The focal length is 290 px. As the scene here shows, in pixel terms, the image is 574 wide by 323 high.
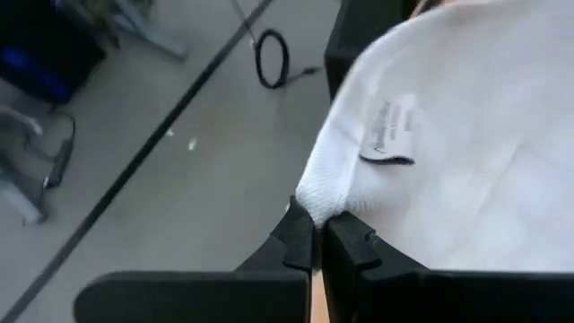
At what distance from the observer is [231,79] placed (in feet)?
5.345

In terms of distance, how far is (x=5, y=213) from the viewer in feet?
5.274

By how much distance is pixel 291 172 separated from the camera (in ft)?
4.412

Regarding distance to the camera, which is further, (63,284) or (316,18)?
(316,18)

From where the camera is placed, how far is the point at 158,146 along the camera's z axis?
5.124 feet

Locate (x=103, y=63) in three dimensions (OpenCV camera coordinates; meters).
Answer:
(-1.236, -0.671, 1.911)

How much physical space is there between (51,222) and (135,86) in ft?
2.892

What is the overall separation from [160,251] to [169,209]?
7.79 inches

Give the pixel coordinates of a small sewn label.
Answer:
(392, 135)

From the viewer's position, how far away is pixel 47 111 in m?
1.847

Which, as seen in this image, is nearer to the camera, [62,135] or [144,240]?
[144,240]

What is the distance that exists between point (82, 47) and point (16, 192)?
3.029 ft

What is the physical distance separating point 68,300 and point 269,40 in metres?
1.653

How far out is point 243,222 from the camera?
1304 millimetres

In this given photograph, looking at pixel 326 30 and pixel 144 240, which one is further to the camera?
pixel 326 30

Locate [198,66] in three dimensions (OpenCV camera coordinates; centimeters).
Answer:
(-53.9, -57.9, 171.9)

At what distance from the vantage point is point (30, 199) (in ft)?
5.108

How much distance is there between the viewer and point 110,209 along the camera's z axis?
1477mm
